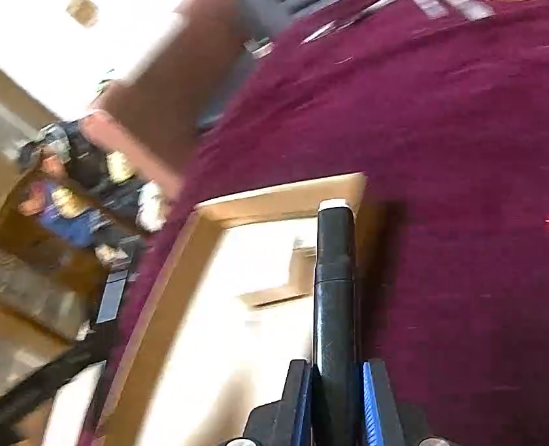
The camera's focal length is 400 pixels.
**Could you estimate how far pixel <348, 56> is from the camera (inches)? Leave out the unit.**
19

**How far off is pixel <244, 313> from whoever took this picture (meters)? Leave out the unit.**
0.32

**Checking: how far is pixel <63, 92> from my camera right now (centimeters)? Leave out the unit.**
281

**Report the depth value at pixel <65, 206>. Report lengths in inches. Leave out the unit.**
80

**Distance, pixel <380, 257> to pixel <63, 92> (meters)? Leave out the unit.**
3.30

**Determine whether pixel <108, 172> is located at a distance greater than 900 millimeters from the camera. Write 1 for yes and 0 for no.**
1

